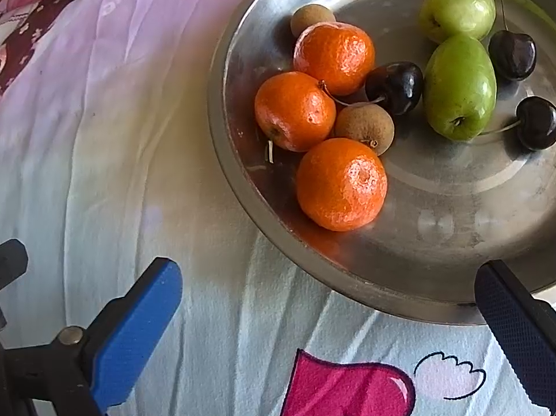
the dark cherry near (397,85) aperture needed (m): 0.027
